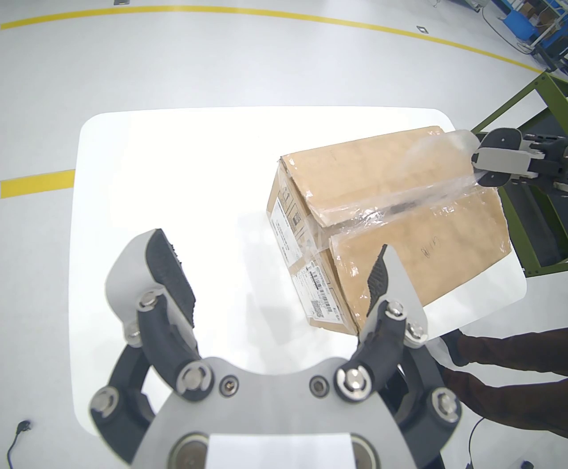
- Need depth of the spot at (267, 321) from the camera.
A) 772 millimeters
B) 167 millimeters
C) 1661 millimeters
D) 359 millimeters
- D
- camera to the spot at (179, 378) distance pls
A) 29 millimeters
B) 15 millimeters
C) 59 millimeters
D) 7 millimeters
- C
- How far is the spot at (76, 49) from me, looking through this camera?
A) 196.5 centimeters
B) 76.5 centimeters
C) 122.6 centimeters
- C
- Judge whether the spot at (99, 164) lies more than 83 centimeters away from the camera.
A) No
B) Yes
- A
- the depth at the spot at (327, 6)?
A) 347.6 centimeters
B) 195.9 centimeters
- B
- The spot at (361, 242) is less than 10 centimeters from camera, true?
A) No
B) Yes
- A
